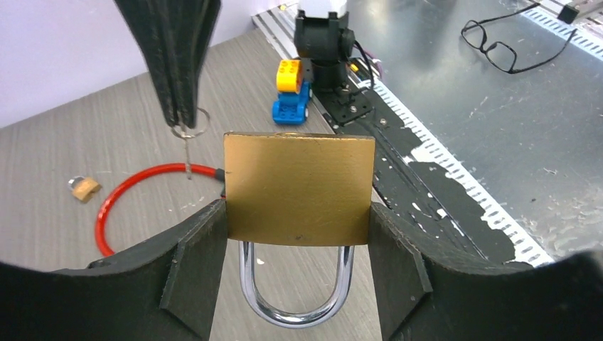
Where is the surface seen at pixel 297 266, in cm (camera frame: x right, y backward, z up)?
(-0.5, -40.5, -12.5)

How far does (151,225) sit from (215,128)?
19.8cm

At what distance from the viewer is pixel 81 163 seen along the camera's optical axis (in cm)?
55.5

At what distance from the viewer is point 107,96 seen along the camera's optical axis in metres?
0.651

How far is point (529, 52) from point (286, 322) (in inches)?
25.54

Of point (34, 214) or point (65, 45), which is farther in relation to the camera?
point (65, 45)

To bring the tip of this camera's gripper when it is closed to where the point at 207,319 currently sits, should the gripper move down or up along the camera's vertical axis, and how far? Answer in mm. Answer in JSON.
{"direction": "down", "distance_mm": 37}

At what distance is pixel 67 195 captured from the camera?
1.709 feet

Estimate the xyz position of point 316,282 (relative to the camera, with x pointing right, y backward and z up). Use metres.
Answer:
(0.020, -0.390, -0.141)

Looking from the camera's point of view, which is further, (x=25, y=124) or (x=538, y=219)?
(x=25, y=124)

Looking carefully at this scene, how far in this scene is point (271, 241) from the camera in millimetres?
139

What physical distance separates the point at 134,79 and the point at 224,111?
0.256m

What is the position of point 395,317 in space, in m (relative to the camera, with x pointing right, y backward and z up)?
(0.031, -0.101, -0.048)

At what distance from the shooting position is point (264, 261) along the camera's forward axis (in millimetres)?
414

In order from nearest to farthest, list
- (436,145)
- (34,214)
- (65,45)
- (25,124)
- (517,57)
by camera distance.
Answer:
(436,145) → (34,214) → (517,57) → (65,45) → (25,124)

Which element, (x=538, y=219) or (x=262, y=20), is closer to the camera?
(x=538, y=219)

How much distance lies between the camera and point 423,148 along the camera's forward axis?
0.473 meters

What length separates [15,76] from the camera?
599 millimetres

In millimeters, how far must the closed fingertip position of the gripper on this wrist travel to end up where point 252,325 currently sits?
286

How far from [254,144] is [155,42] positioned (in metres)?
0.061

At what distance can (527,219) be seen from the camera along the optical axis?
39.4 centimetres

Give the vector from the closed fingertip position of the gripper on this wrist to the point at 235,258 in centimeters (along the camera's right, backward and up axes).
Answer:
(-8.7, -27.2, -10.1)

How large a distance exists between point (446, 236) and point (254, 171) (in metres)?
0.350

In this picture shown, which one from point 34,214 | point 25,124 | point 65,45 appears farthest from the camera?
point 25,124

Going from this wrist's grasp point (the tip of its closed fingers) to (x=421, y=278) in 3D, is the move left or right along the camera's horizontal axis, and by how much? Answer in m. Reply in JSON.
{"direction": "right", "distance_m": 0.034}

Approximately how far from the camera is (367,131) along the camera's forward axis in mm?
507

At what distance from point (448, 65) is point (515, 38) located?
0.146 m
